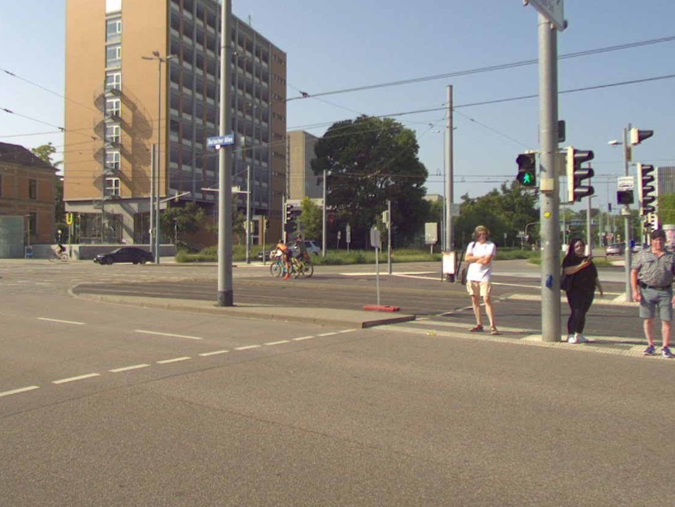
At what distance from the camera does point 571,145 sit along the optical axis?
1026 cm

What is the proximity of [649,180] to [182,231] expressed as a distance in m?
64.0

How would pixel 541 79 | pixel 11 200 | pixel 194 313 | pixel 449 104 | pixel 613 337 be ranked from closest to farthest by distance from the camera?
pixel 541 79 → pixel 613 337 → pixel 194 313 → pixel 449 104 → pixel 11 200

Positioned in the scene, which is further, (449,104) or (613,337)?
(449,104)

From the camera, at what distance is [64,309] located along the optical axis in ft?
43.6

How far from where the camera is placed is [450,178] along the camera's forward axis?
25.3 metres

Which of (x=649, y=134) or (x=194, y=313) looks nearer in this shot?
(x=194, y=313)

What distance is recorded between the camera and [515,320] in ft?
45.2

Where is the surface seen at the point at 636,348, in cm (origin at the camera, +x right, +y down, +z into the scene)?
(417, 129, 962)

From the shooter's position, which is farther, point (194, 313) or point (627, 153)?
point (627, 153)

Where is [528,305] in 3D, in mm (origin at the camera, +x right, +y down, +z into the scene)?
(4935, 1305, 17344)

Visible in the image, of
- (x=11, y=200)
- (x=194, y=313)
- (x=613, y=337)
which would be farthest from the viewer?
(x=11, y=200)

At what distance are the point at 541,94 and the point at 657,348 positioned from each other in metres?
4.01

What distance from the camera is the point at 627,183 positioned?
18.0m

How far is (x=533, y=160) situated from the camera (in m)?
10.5

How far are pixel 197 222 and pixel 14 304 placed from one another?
63.1 metres

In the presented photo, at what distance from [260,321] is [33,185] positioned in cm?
6996

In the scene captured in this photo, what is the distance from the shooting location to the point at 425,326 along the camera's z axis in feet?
38.6

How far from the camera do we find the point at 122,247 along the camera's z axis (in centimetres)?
6947

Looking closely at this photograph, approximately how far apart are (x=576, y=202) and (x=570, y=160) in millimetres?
637

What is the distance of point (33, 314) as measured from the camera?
39.5 feet

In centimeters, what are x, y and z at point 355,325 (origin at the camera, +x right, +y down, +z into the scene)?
(28, 124, 1116)

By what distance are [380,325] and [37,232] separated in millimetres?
70945
